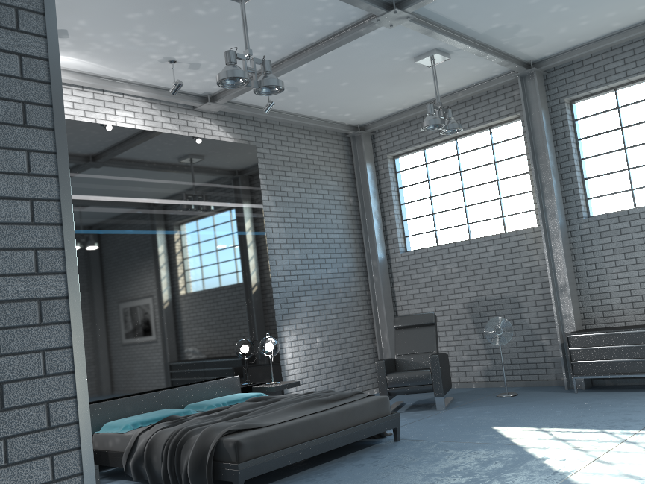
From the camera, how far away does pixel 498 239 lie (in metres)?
8.72

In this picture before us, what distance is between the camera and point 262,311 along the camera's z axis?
8.19 metres

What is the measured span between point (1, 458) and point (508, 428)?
508 cm

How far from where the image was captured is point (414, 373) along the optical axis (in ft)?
24.8

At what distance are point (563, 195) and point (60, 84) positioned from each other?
7.15 metres

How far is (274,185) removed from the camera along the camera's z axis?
890 cm

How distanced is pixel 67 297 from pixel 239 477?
3133mm

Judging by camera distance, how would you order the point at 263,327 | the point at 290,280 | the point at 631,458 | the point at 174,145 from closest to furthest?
the point at 631,458 < the point at 174,145 < the point at 263,327 < the point at 290,280

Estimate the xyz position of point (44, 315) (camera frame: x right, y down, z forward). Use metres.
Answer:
(-0.78, 0.21, 1.89)

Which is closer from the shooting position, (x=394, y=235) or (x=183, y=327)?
(x=183, y=327)

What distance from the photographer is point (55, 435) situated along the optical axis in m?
1.85

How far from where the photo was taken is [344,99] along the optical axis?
872 centimetres

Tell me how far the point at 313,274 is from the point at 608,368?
154 inches

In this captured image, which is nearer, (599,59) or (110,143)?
(110,143)

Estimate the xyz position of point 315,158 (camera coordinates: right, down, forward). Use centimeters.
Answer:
(-11, -120, 956)

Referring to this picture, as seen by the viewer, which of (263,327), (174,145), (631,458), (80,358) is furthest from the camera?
(263,327)

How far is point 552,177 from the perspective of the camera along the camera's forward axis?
789cm

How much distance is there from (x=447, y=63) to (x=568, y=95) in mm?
1585

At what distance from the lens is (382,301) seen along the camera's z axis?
979cm

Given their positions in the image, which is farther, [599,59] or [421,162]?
[421,162]

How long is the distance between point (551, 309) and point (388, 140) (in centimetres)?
351

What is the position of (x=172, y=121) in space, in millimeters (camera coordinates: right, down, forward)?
(-1767, -1425, 7867)

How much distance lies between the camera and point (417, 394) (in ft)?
29.4
